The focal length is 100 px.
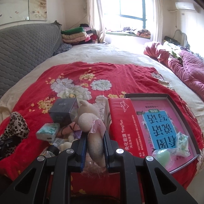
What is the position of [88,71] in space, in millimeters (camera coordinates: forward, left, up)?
(584, 84, 191)

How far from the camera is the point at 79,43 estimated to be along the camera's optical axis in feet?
5.255

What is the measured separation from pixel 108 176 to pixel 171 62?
3.294ft

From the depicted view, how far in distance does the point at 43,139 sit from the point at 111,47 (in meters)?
1.439

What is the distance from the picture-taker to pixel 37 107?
1.146 feet

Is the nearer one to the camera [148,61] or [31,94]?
[31,94]

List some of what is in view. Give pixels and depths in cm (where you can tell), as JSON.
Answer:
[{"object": "red tissue carton", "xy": [121, 125], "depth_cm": 19.7}, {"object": "dark cube box", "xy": [64, 112], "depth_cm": 25.6}, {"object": "pink quilt", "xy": [192, 70]}, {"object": "cream plush bear", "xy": [89, 116], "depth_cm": 11.7}, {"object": "green tissue pack", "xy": [48, 130], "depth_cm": 22.4}, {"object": "open shallow box", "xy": [170, 100], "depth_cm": 35.8}]

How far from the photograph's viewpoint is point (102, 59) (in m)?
0.805

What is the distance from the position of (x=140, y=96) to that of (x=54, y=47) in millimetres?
1449

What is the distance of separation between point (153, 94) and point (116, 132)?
0.934ft

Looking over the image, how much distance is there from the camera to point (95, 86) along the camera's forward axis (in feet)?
1.524

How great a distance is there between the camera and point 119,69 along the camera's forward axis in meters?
0.617

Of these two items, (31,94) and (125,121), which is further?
(31,94)

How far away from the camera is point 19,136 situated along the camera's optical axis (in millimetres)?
127

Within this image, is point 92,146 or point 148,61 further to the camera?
point 148,61

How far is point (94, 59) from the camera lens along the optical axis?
816 mm

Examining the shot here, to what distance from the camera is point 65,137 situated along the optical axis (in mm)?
241

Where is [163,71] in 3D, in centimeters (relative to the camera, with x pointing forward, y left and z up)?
(67.5, -52.8, 26.5)
